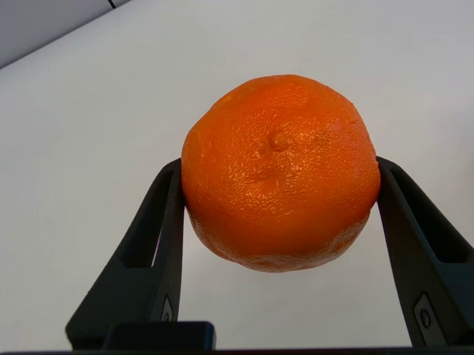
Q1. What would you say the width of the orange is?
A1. 2.5 inches

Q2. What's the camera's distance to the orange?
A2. 3.5 inches

